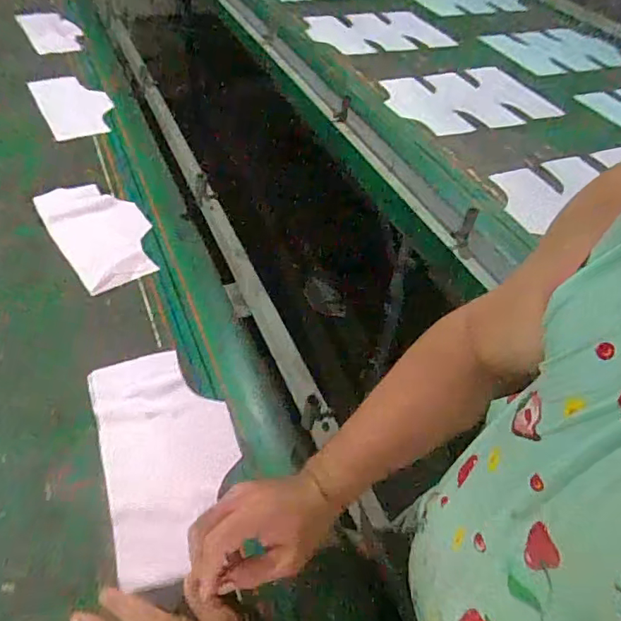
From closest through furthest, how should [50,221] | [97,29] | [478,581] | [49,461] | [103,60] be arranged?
[478,581] < [49,461] < [50,221] < [103,60] < [97,29]

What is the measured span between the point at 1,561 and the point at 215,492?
0.22 metres

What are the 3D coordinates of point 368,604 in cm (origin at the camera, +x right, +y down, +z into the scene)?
(5.9, 30.1, 51.8)

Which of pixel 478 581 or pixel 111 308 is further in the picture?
pixel 111 308

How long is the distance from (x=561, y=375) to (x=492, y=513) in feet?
0.39

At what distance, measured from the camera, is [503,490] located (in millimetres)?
351

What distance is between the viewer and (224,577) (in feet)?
1.42

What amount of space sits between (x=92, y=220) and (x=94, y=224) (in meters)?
0.01

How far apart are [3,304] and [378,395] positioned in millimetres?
572

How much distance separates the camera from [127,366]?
0.69 meters

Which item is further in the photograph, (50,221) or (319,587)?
(50,221)

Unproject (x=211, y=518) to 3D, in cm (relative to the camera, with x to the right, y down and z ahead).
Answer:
(-8.7, 18.2, 44.3)

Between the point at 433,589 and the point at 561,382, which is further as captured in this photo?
the point at 433,589

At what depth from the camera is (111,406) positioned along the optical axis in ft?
2.10

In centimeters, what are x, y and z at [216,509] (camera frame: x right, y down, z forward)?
(-8.4, 17.7, 44.9)

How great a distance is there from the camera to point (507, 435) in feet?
1.22

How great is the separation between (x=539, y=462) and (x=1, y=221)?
92.8 centimetres

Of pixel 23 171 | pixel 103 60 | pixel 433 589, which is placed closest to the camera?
pixel 433 589

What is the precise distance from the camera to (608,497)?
271 millimetres

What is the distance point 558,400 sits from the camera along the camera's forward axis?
12.00 inches

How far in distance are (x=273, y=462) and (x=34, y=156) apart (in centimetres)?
81.9

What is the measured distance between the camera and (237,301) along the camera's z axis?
80.9 centimetres

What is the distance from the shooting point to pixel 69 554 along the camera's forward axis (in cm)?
52.6
